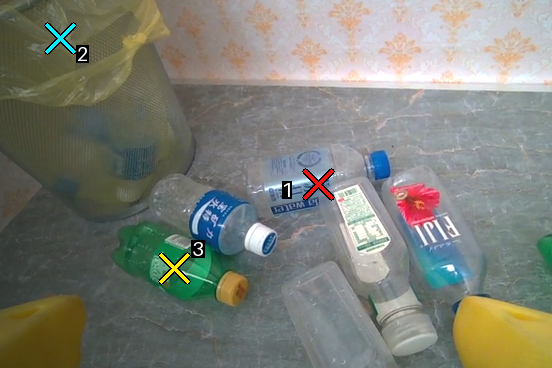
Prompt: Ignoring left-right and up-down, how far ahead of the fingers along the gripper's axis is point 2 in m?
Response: 0.267 m.

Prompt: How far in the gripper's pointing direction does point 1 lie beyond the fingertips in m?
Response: 0.285 m.

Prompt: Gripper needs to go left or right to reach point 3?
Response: Left.

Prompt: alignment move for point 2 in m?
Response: Left by 0.181 m, up by 0.042 m.

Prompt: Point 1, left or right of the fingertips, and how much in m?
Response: Right by 0.052 m.

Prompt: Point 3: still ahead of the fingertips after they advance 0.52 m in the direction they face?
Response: Nope.

